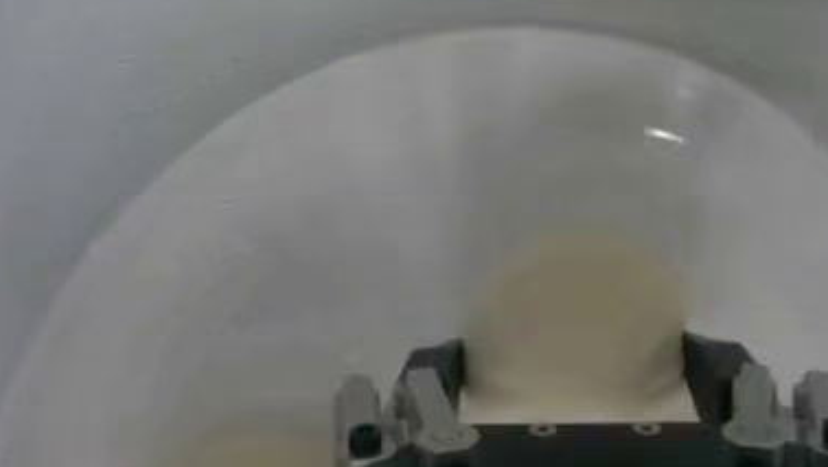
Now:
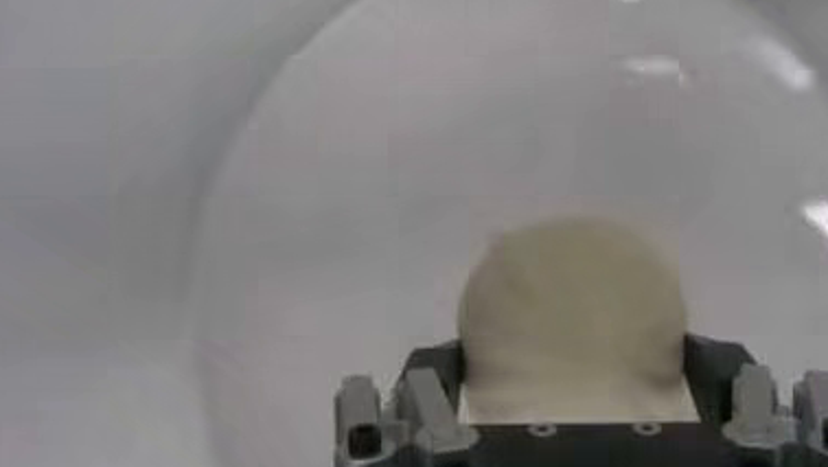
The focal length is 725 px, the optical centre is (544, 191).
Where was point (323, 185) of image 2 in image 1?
[188, 356]
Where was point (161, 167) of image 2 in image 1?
out of view
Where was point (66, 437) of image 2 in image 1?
out of view
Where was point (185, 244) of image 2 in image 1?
out of view
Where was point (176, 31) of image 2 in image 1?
out of view
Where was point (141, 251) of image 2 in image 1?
out of view
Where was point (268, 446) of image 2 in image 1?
out of view
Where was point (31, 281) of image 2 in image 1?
out of view
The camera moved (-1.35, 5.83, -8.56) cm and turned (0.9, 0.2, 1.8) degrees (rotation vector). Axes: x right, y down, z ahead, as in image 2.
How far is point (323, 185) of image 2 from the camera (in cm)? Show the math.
In image 1: (188, 356)
Lens distortion: small
Corrected for the turn = (188, 356) rotated by (-0.9, -0.2, -1.8) degrees = (189, 380)
Shift in y = 380 - 185 = 195 px
Pixels from centre = 380 - 191 = 189 px
Depth = (focal length × move down - pixels from centre × move ahead) / shift = (725 × 5.83 - 189 × (-8.56)) / 195 = (4226.75 - (-1617.84)) / 195 = 5844.59 / 195 = 30.0 cm
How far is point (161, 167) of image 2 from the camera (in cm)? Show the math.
In image 1: out of view, so can't triangulate
Estimated depth ≈ 29.4 cm
